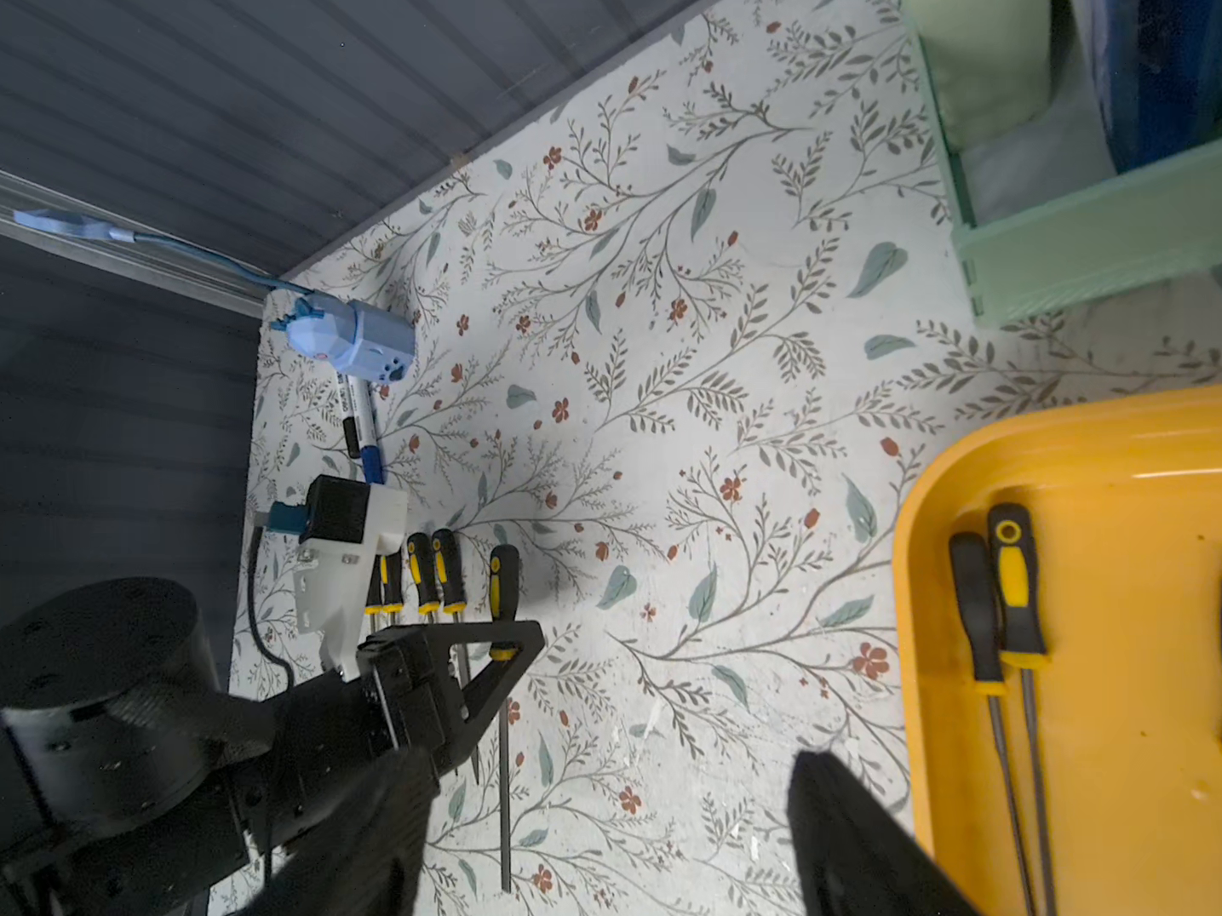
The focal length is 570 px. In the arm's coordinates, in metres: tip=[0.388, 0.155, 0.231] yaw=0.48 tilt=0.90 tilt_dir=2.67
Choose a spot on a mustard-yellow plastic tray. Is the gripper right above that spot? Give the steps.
Mustard-yellow plastic tray: pixel (1192, 483)
Where the gripper would land: (895, 661)
Gap right in the picture ≈ 0.111 m
Gap up in the picture ≈ 0.068 m
Picture right, in the arm's axes = (cos(yaw), sin(yaw)) = (cos(0.48), sin(0.48)) = (0.887, 0.462)
Picture up, in the arm's axes = (-sin(yaw), cos(yaw)) = (-0.462, 0.887)
Move = gap right · picture right + gap up · picture up = 0.111 · (0.887, 0.462) + 0.068 · (-0.462, 0.887) = (0.067, 0.112) m
Goal = tip + move = (0.388, 0.155) + (0.067, 0.112) = (0.455, 0.267) m
Length of the move = √(0.067² + 0.112²) = 0.131 m
Lined up (within 0.02 m)? 0.131 ≥ 0.02, so no
